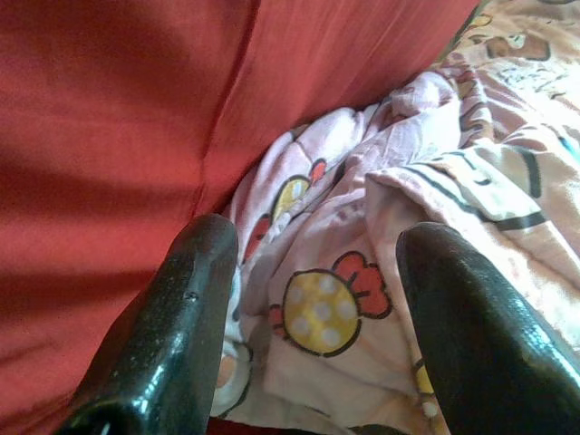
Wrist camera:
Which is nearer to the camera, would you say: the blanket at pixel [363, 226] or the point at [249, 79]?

the point at [249, 79]

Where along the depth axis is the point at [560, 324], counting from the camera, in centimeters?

28.1 cm

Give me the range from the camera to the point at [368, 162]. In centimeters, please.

36.7 cm

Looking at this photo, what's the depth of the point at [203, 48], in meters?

0.147 m

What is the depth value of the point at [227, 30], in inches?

5.9 in

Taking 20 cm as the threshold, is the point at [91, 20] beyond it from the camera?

no

